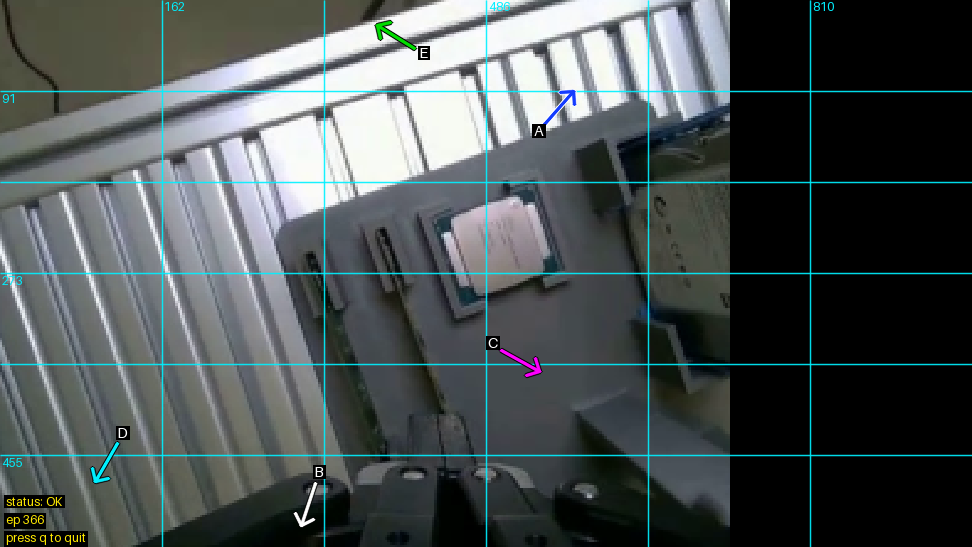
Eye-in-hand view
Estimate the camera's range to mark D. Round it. 12 inches
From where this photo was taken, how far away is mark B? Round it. 4 inches
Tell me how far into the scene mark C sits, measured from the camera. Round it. 12 inches
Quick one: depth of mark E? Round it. 12 inches
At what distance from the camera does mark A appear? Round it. 12 inches
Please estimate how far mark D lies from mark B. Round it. 10 inches
